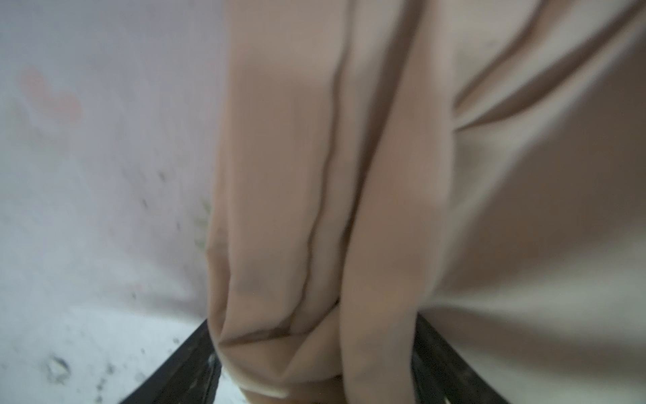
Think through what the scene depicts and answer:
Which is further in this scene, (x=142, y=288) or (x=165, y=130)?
(x=142, y=288)

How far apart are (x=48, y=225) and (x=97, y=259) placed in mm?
18

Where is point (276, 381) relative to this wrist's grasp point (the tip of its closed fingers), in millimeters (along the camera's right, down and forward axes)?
(-13, 9, -16)

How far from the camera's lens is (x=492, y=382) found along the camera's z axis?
0.099 meters

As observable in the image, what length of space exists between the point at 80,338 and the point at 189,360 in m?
0.070

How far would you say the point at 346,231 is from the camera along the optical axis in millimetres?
77

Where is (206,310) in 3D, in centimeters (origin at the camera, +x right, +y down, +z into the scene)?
(-4.6, 4.5, 9.5)

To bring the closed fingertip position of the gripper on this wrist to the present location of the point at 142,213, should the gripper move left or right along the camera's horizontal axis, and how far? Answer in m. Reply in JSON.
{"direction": "left", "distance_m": 0.059}

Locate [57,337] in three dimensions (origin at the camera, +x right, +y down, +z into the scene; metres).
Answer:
(-0.111, 0.057, 0.097)

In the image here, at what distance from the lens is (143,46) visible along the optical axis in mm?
62

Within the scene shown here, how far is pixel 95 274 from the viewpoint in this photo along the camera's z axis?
8.7 cm

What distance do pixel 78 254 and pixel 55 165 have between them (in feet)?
0.104

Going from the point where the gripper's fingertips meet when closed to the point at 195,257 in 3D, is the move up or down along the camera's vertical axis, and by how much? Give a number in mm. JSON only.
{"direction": "up", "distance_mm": 29}

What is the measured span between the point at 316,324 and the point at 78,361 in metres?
0.112

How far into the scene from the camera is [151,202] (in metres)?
0.077

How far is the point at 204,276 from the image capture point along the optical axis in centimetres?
8.8

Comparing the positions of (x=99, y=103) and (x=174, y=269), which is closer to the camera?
(x=99, y=103)

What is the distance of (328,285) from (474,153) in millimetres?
62

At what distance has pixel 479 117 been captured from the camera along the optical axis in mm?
66

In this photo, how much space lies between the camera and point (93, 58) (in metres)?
0.062

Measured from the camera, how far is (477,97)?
0.206 ft

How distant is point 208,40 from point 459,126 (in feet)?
0.244

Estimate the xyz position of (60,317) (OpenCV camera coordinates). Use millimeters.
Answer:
(-105, 48, 94)

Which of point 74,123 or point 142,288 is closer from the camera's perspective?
point 74,123

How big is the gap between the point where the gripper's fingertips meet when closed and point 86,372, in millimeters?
109
